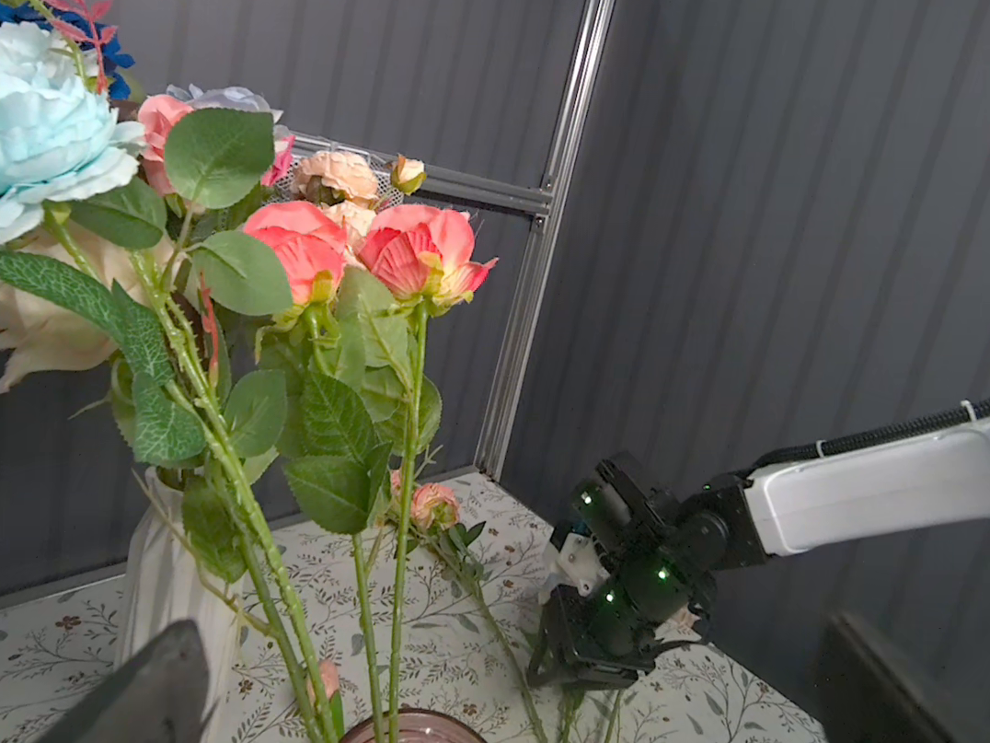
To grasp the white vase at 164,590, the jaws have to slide left.
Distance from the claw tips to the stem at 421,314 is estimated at 29 cm.
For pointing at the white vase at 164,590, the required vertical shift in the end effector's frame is down.
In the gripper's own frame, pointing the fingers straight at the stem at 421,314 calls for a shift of 5 cm left and 9 cm down.
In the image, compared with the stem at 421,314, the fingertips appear lower.
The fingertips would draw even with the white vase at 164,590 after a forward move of 24 cm.
